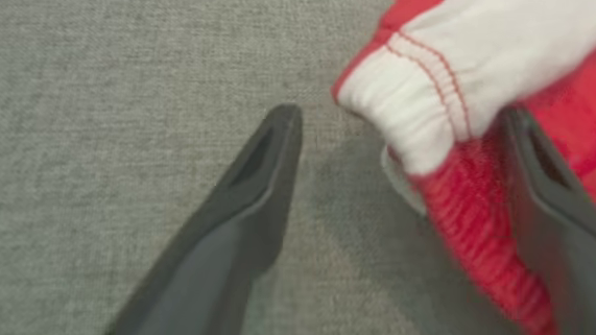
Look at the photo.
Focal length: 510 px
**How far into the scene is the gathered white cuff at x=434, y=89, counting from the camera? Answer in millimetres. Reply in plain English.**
Along the camera's viewing axis, the gathered white cuff at x=434, y=89 is 88 millimetres out.

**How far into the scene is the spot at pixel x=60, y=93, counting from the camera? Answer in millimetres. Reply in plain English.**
Along the camera's viewing axis, the spot at pixel x=60, y=93 is 130 millimetres out.

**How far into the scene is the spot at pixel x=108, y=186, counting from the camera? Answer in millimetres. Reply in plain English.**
Along the camera's viewing axis, the spot at pixel x=108, y=186 is 119 millimetres out.

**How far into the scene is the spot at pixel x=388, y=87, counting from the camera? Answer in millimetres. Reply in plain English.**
Along the camera's viewing axis, the spot at pixel x=388, y=87 is 88 millimetres out.

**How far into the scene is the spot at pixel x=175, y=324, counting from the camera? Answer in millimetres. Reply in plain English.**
Along the camera's viewing axis, the spot at pixel x=175, y=324 is 70 millimetres out.

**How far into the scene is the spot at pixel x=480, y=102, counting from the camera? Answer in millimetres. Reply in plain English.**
Along the camera's viewing axis, the spot at pixel x=480, y=102 is 91 millimetres out.

